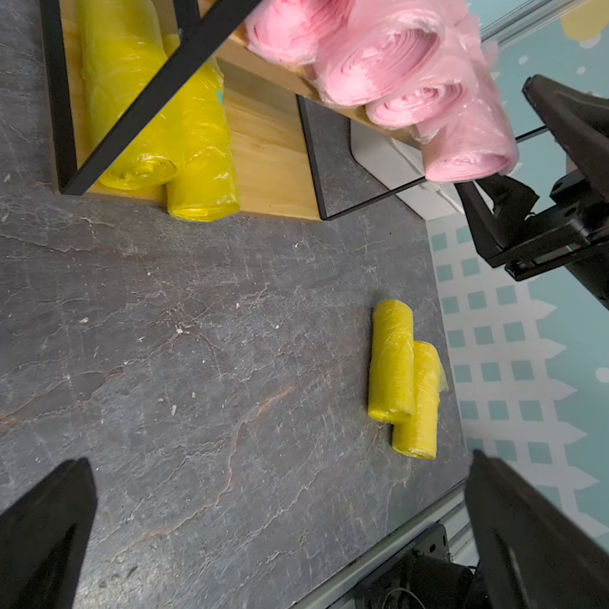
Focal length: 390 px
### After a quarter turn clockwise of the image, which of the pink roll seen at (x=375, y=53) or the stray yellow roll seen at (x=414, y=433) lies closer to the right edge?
the pink roll

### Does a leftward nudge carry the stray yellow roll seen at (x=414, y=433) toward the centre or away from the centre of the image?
toward the centre

